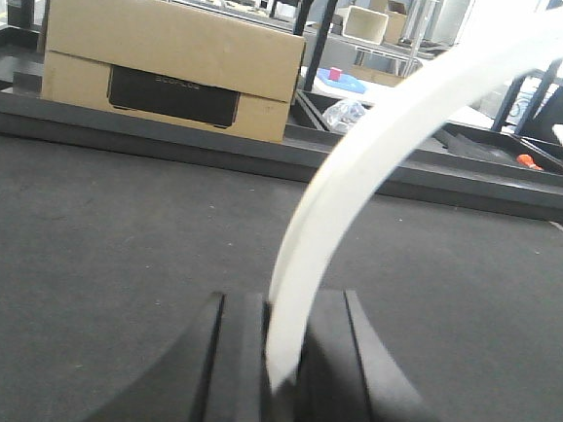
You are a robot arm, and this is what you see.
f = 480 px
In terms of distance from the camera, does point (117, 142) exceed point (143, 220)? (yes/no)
Yes.
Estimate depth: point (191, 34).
Around 86.4 cm.
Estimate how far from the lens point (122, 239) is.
67.4 cm or so.
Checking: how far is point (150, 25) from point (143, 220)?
The distance is about 36.1 cm.
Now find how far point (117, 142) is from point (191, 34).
Roughly 24.3 cm.
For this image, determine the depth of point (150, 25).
The depth is 84.3 cm.
